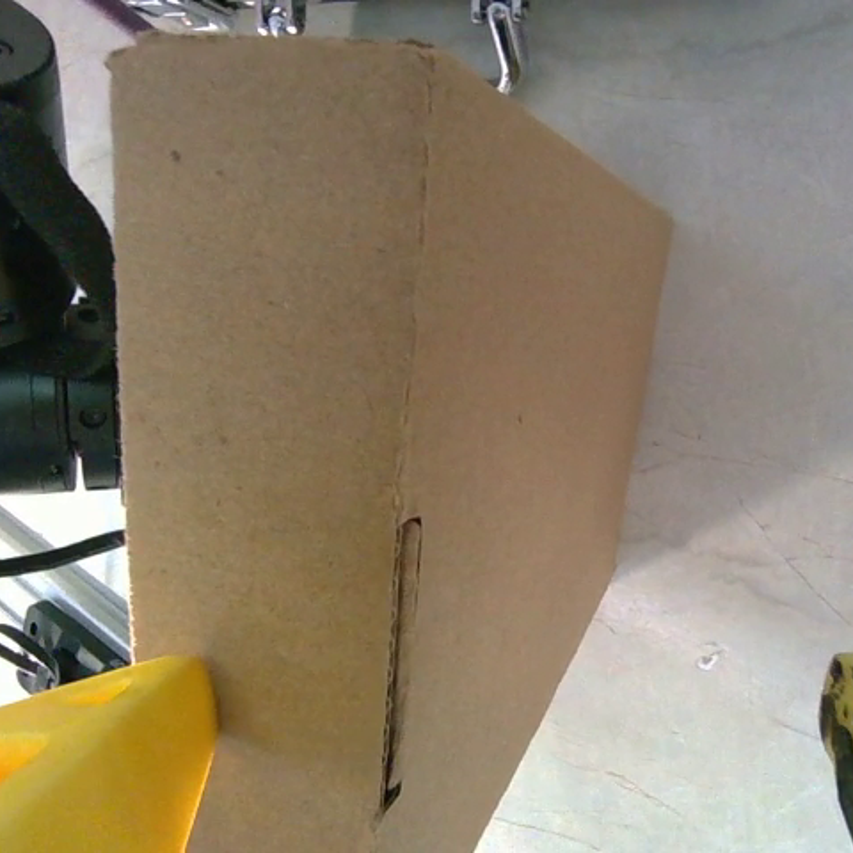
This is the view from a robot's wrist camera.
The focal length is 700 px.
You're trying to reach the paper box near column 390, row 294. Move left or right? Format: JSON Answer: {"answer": "left"}
